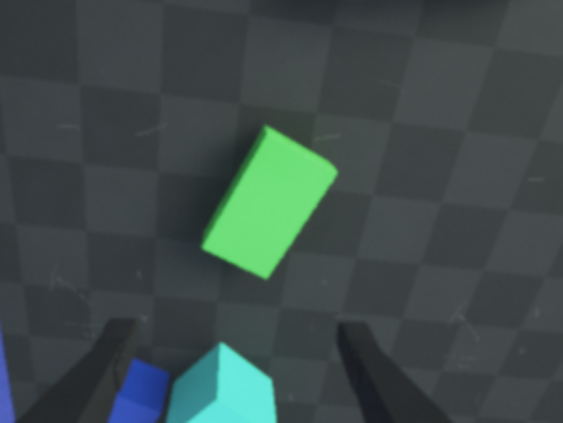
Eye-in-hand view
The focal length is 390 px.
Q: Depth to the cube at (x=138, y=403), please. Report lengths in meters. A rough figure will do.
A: 0.25 m
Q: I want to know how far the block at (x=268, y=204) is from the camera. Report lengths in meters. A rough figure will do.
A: 0.23 m
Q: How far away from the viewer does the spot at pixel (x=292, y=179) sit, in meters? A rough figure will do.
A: 0.22 m
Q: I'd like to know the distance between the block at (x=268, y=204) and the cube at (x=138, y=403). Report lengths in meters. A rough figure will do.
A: 0.17 m
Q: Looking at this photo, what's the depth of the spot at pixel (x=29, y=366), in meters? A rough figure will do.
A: 0.28 m
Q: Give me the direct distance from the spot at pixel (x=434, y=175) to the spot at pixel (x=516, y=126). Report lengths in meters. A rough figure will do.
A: 0.05 m
